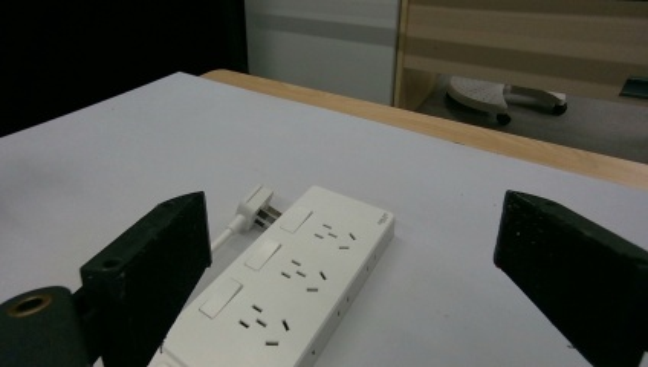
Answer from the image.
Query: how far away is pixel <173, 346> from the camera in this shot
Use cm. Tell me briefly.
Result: The image puts pixel <173, 346> at a depth of 19.8 cm.
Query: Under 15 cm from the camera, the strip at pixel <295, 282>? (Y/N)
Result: N
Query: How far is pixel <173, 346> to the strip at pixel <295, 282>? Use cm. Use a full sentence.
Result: A straight line from pixel <173, 346> to the strip at pixel <295, 282> would be 8.3 cm long.
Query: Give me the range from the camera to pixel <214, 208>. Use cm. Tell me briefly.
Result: The image puts pixel <214, 208> at a depth of 33.3 cm.
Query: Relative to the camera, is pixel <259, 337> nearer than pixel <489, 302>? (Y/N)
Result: Y
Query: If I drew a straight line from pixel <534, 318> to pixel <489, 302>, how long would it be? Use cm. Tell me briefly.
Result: Straight-line distance, pixel <534, 318> to pixel <489, 302>: 2.9 cm.
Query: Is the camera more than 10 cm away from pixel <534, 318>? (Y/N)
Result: Y
